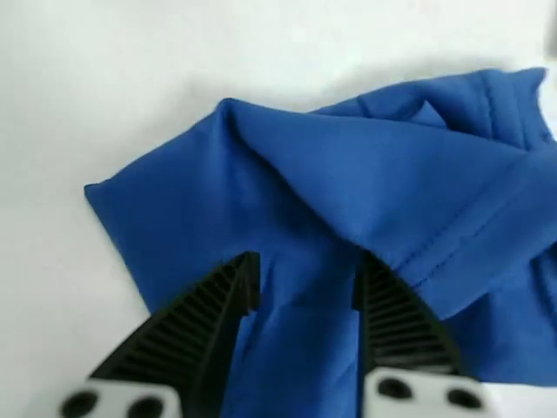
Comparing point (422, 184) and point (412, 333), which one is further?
point (422, 184)

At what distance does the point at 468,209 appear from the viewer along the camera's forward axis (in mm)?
130

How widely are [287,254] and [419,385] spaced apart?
0.268 feet

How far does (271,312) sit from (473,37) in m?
0.128

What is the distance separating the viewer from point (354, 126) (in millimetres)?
132

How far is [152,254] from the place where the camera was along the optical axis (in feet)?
0.522

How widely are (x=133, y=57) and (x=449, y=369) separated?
0.141 m

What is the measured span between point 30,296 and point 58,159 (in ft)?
0.210

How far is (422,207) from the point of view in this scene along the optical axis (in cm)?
13.3

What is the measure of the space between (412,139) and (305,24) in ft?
0.186

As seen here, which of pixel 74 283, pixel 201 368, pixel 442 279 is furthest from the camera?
pixel 74 283

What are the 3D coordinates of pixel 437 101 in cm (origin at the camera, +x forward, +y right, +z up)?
(13.5, 5.4, 3.7)

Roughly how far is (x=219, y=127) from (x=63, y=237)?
0.083 meters

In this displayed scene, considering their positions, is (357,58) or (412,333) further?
(357,58)

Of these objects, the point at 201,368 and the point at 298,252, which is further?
the point at 298,252

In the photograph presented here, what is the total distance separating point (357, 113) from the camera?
0.458 feet

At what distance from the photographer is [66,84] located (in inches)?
5.82

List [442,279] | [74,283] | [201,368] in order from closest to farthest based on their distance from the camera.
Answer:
[201,368], [442,279], [74,283]

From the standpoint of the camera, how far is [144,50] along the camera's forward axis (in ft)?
0.474

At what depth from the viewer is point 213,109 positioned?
0.495 feet

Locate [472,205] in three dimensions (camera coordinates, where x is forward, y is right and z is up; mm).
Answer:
(129, 64, 1)

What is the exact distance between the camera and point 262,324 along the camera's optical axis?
0.519 ft

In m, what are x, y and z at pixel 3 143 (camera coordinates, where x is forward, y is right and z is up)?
(0.154, -0.107, 0.026)
